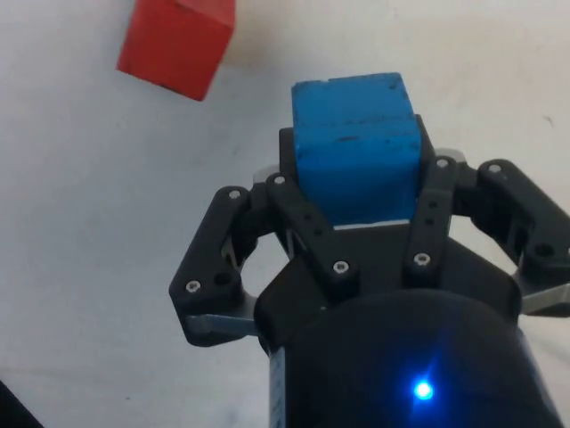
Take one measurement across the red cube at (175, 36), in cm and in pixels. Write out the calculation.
True size ≈ 4.8 cm
Edges: (130, 20), (223, 53)
Apparent size = sqrt((223 - 130)^2 + (53 - 20)^2) = 99 px
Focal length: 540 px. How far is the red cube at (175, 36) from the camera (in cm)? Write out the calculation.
Distance = focal length * true size / apparent size = 540 * 4.8 / 99 = 26.2 cm
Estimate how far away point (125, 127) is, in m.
0.376
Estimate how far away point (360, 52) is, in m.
0.347
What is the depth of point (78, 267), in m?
0.474
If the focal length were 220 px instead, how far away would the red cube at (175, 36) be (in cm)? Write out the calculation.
Distance = focal length * true size / apparent size = 220 * 4.8 / 99 = 10.7 cm
